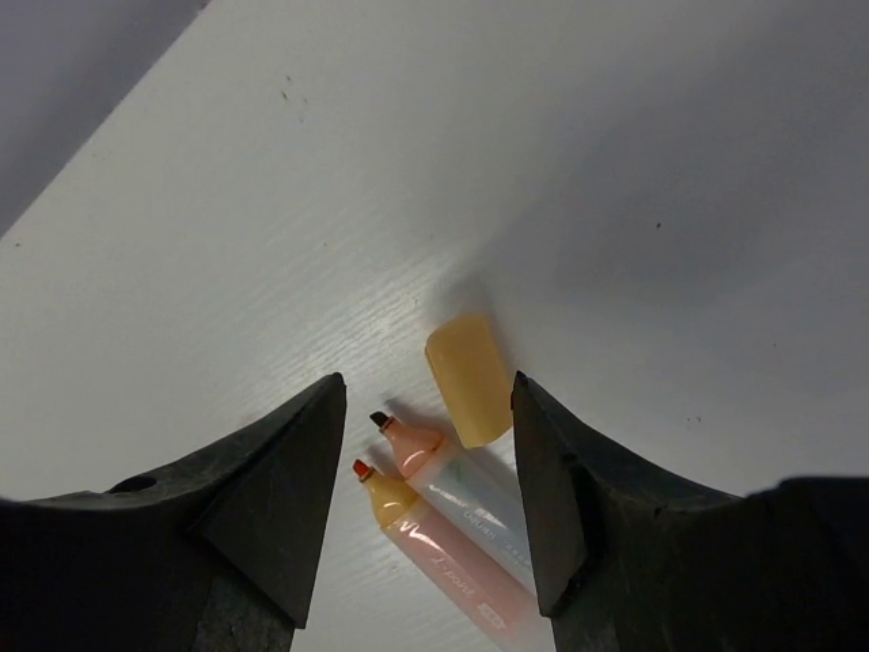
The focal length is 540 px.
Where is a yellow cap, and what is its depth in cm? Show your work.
Pixel: (463, 353)
Edges: (450, 322), (495, 437)
Size in pixels = √((495 − 450)² + (437 − 322)²) = 123 px
True size ≈ 4.0 cm
Depth = focal length × true size ÷ size in pixels = 540 × 4.0 ÷ 123 = 17.6 cm
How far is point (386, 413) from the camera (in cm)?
20.3
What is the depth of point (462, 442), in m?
0.179
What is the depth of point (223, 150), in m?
0.189
